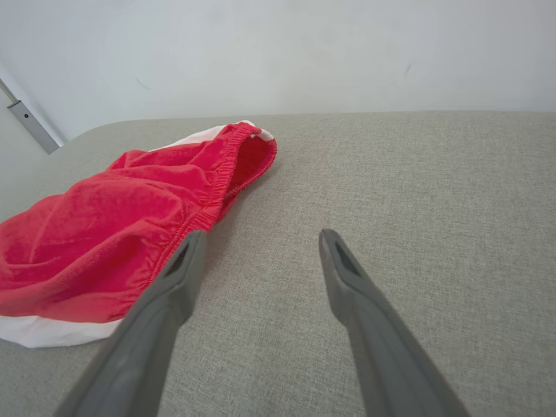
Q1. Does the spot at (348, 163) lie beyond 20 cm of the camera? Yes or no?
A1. yes

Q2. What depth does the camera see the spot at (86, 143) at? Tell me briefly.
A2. The range from the camera to the spot at (86, 143) is 18.6 in.

